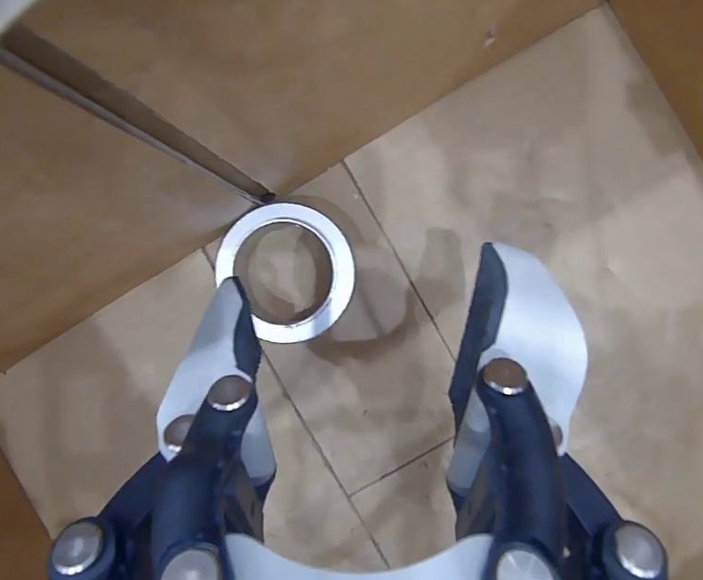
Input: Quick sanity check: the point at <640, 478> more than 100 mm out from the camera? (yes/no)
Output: Yes
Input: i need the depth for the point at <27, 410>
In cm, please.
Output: Close to 18.7 cm.
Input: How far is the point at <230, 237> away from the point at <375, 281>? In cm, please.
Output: 5.4 cm
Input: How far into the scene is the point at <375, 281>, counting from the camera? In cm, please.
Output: Roughly 17.1 cm.
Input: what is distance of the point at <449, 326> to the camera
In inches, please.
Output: 6.6 in or so.
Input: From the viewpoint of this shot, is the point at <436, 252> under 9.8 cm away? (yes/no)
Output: No
